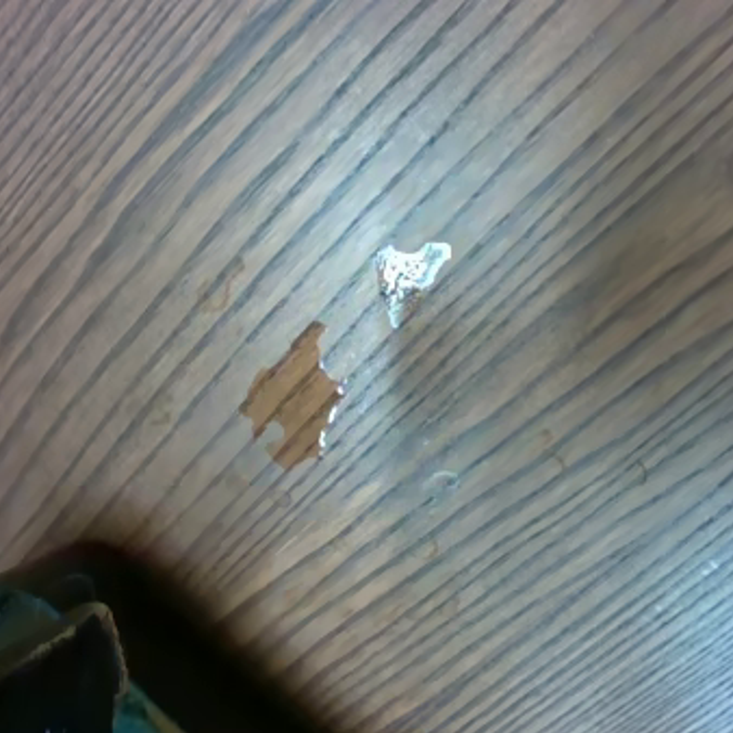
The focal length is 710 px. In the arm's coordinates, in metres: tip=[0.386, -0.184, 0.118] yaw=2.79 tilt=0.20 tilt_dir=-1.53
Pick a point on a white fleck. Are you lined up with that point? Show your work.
White fleck: at (413, 269)
Spot straight below the gripper: (487, 405)
Gap right in the picture: about -0.023 m
Gap up in the picture: about 0.040 m
Picture right, in the arm's axes = (cos(yaw), sin(yaw)) = (cos(2.79), sin(2.79)) = (-0.939, 0.344)
Picture up, in the arm's axes = (-sin(yaw), cos(yaw)) = (-0.344, -0.939)
Move = gap right * picture right + gap up * picture up = -0.023 * (-0.939, 0.344) + 0.040 * (-0.344, -0.939) = (0.008, -0.045) m
Goal = tip + move = (0.386, -0.184) + (0.008, -0.045) = (0.394, -0.229) m
Distance to move = sqrt(0.008^2 + (-0.045)^2) = 0.046 m
Lined up (within 0.02 m)? 0.046 >= 0.02, so no
